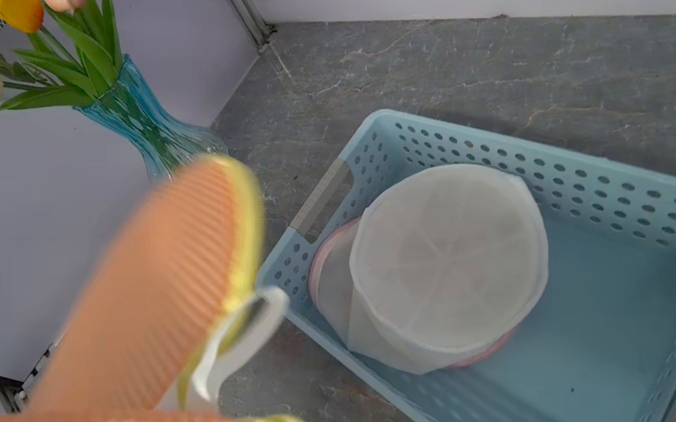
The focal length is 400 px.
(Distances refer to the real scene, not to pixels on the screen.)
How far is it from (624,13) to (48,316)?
0.841 m

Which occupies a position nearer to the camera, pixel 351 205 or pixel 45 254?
pixel 351 205

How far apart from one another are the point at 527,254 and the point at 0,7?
1.497 feet

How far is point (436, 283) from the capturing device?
34.6 cm

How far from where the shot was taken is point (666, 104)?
383 mm

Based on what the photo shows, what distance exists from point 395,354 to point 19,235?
0.557m

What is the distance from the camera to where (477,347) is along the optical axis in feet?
0.968

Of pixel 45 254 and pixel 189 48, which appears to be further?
pixel 189 48

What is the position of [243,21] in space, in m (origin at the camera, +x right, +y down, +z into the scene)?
(-0.184, -0.335, 0.781)

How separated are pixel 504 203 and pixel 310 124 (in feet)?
1.041

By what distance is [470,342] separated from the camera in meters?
0.300

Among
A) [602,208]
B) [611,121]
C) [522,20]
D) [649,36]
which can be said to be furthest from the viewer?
[522,20]

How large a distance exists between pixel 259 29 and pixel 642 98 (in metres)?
0.632

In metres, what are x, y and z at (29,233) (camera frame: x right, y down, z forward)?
(-0.449, 0.031, 0.554)

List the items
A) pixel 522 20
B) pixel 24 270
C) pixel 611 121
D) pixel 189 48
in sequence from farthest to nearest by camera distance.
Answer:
1. pixel 189 48
2. pixel 24 270
3. pixel 522 20
4. pixel 611 121

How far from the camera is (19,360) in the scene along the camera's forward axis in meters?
0.572

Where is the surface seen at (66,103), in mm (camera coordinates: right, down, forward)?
(-291, -106, 420)

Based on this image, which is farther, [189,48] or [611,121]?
[189,48]

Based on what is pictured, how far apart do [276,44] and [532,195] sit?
548 millimetres

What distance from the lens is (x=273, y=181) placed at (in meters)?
0.544

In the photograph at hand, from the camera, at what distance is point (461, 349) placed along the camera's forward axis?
11.70 inches

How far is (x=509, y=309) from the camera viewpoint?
0.300m

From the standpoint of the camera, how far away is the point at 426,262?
0.356 metres
